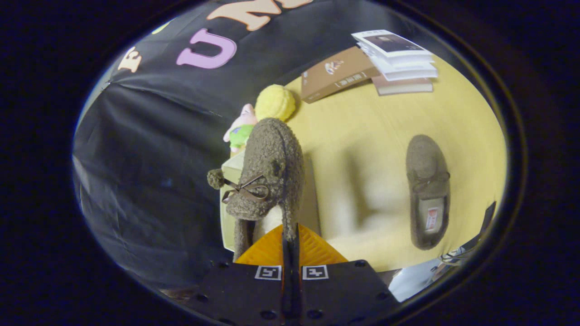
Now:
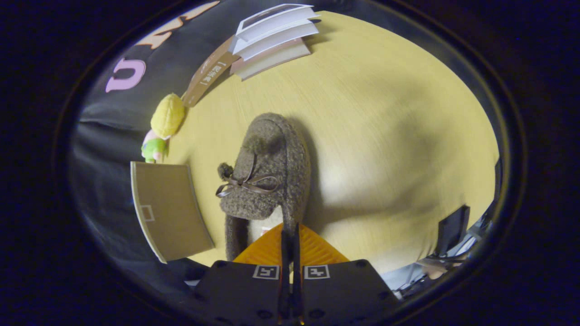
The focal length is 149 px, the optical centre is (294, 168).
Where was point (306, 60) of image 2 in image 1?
[431, 96]
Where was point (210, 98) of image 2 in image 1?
[341, 101]
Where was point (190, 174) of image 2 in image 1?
[312, 168]
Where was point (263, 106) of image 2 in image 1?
[410, 124]
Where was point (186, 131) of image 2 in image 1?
[303, 123]
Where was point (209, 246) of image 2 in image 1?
hidden
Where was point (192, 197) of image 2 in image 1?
[313, 190]
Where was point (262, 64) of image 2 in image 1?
[401, 88]
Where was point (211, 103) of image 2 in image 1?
[344, 106]
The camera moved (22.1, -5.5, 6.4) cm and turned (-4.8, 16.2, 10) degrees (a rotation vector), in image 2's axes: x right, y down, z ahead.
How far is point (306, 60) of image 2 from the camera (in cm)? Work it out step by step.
Same point in image 1: (431, 96)
Lens distortion: too large to triangulate
Estimated depth ≈ 21.4 cm
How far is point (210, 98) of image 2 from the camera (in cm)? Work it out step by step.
Same point in image 1: (341, 101)
Lens distortion: too large to triangulate
Estimated depth ≈ 32.7 cm
